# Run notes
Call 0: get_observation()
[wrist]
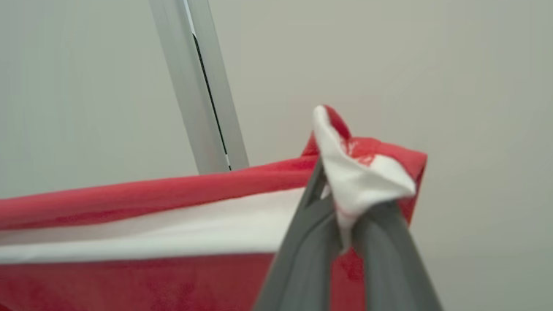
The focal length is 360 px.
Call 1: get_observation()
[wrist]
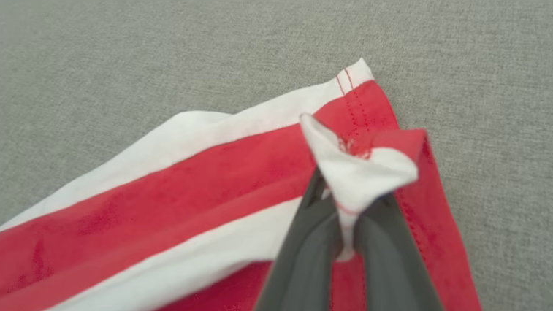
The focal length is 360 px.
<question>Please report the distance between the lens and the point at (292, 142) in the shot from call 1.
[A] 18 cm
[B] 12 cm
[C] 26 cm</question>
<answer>[A] 18 cm</answer>
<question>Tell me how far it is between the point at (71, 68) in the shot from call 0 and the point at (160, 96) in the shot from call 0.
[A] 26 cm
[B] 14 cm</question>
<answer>[B] 14 cm</answer>
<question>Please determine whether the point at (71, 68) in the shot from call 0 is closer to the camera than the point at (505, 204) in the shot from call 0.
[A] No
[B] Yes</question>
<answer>[A] No</answer>
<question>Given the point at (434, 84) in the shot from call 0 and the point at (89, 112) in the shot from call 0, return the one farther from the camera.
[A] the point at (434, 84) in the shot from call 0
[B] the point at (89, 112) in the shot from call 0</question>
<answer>[B] the point at (89, 112) in the shot from call 0</answer>
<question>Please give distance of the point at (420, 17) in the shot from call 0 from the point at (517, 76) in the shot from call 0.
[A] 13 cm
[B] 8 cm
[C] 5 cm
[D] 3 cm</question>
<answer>[A] 13 cm</answer>
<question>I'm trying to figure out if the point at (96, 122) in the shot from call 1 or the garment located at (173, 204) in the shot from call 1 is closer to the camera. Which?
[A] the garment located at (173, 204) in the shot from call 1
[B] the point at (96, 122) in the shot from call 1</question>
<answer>[A] the garment located at (173, 204) in the shot from call 1</answer>
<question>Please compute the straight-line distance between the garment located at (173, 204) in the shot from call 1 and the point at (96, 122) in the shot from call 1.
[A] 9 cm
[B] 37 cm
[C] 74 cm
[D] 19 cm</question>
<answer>[A] 9 cm</answer>
